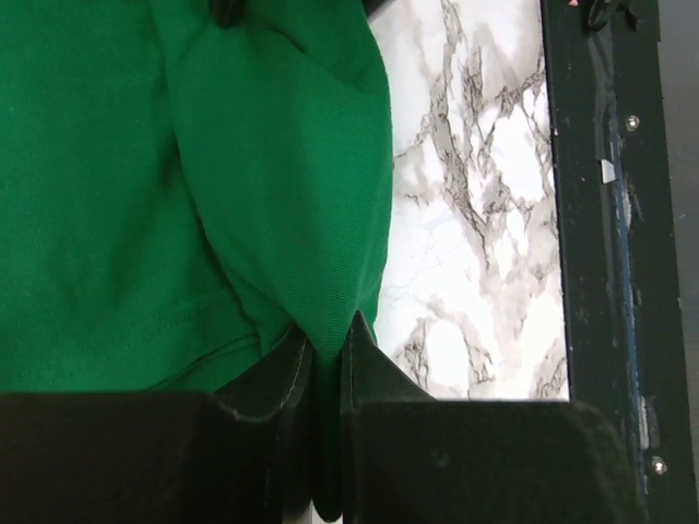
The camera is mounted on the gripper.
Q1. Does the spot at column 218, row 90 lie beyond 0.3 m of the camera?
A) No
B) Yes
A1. A

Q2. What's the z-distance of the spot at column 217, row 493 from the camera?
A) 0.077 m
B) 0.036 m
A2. B

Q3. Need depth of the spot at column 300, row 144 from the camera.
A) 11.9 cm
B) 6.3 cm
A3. A

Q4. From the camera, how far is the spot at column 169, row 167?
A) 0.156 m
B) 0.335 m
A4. A

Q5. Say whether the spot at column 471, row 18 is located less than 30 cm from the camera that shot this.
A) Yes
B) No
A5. A

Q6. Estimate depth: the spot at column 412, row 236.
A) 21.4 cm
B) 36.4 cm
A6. A

